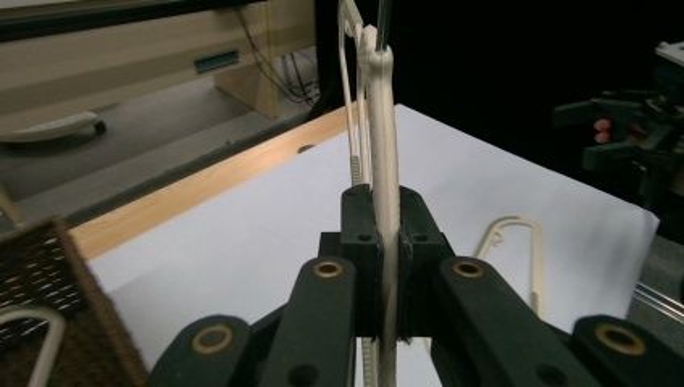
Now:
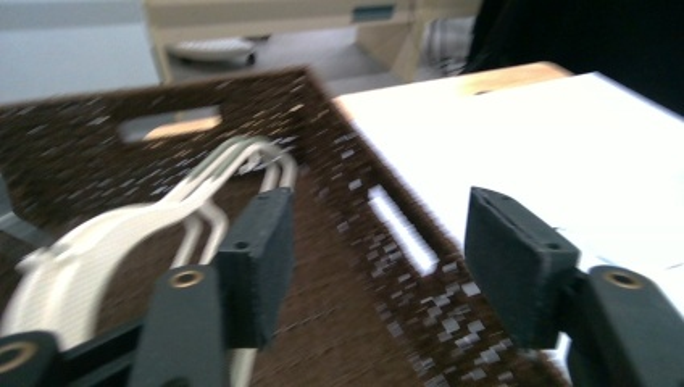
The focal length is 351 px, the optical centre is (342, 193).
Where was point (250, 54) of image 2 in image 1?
[98, 122]
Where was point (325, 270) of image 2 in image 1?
out of view
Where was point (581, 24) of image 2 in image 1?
[401, 45]
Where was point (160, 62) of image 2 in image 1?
out of view
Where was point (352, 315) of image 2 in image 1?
out of view
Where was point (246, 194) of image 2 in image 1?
[23, 366]
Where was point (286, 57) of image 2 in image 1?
[141, 117]
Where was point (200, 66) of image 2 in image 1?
[37, 149]
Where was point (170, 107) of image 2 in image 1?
out of view
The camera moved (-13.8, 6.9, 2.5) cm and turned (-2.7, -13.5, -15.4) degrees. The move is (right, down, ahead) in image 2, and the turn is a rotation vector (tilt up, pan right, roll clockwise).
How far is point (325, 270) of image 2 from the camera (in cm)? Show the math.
In image 1: out of view, so can't triangulate
Estimated depth: about 30.7 cm
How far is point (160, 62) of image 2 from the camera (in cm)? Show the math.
In image 1: out of view, so can't triangulate
Estimated depth: about 127.3 cm
